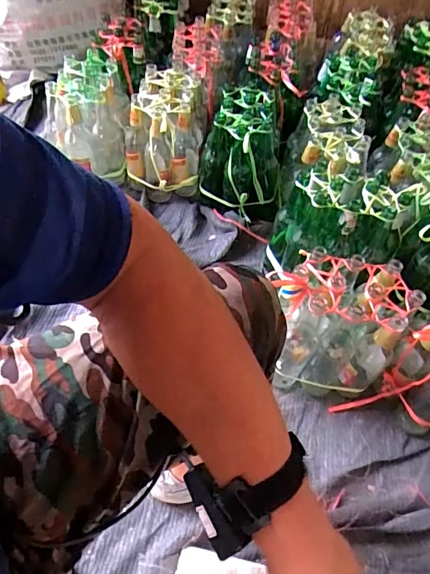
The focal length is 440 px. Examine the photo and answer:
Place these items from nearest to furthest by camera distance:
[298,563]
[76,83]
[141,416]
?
[298,563]
[141,416]
[76,83]

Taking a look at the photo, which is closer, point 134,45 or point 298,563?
point 298,563

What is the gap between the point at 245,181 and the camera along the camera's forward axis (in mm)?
1108

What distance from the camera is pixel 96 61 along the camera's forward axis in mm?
1145

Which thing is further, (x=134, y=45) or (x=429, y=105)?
(x=134, y=45)

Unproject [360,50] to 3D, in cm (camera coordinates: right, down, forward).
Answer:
(43.3, -70.4, 130.2)

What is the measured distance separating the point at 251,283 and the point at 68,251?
20.3 centimetres

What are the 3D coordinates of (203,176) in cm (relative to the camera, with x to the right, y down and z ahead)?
(-3.1, -29.8, 118.4)

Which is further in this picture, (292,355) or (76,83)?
(76,83)

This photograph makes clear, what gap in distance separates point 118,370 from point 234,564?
1.399 ft

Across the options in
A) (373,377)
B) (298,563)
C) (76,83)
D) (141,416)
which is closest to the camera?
(298,563)

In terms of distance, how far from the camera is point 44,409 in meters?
0.386

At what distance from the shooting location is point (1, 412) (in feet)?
1.268

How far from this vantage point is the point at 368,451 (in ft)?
2.869

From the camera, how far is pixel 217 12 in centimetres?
130.8

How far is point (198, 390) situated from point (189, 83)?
3.215 feet

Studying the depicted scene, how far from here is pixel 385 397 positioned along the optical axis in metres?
0.883

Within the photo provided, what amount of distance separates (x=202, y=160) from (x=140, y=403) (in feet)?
2.798

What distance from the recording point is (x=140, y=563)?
72.7cm

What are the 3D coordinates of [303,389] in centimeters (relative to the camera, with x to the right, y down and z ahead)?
(18.4, 21.2, 91.1)

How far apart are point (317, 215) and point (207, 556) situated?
25.48 inches

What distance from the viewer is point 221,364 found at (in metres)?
0.319

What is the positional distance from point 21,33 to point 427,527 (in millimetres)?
1627
